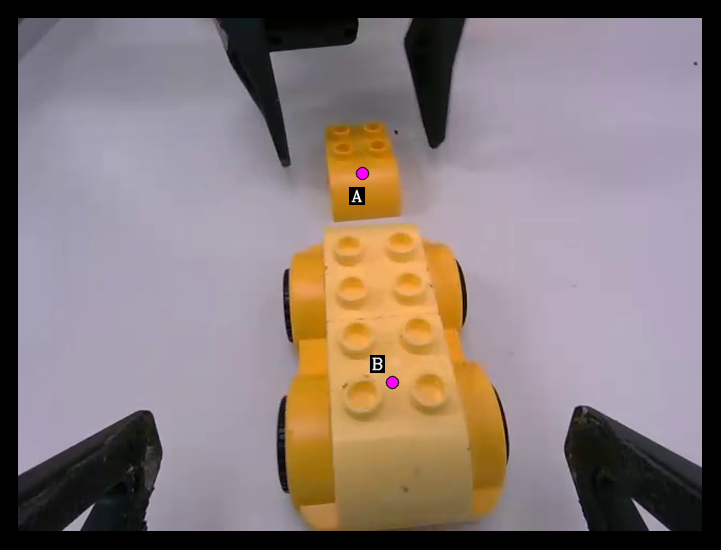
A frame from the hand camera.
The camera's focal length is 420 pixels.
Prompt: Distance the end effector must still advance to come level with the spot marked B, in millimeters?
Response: 12 mm

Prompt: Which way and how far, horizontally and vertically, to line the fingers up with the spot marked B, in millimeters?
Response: 7 mm right / 4 mm up

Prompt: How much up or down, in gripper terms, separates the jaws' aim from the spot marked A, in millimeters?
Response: 33 mm up

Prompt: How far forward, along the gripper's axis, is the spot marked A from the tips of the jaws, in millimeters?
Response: 119 mm

